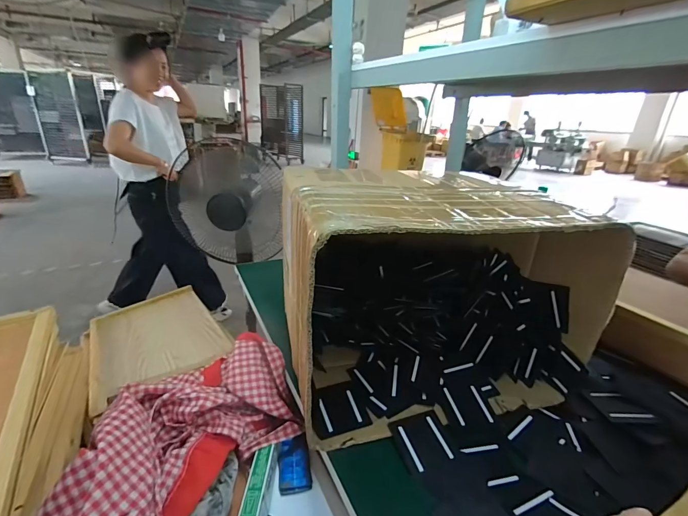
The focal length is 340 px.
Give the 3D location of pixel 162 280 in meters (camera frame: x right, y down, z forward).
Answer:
(-1.056, 0.130, 1.992)

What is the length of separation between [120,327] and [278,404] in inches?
27.28

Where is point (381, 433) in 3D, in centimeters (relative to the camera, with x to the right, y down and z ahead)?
(5.6, 25.8, 50.3)

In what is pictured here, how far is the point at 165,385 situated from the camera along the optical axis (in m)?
0.561

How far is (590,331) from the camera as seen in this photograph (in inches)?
21.09

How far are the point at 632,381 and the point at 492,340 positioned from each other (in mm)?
275

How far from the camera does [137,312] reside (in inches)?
42.86

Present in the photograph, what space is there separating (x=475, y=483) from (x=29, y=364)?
0.637 metres

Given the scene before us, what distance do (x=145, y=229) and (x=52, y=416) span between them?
146.3 centimetres

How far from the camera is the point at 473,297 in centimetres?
70.1

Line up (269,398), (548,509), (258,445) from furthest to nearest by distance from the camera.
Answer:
1. (269,398)
2. (258,445)
3. (548,509)

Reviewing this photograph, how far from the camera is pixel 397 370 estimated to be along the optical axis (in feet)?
1.975

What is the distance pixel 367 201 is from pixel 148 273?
1.935 m

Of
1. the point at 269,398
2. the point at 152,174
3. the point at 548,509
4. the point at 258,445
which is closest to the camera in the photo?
the point at 548,509

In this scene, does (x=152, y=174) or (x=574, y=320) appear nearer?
(x=574, y=320)

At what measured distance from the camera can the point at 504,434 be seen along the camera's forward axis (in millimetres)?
510

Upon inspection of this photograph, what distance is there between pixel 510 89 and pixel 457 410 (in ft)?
3.115

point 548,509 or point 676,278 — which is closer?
point 548,509

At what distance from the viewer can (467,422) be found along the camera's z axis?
0.521 meters

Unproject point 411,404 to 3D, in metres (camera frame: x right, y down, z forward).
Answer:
(0.107, 0.232, 0.542)

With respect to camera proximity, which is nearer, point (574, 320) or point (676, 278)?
point (574, 320)

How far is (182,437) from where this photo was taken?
1.728 ft

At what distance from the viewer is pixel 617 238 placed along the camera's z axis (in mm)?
480
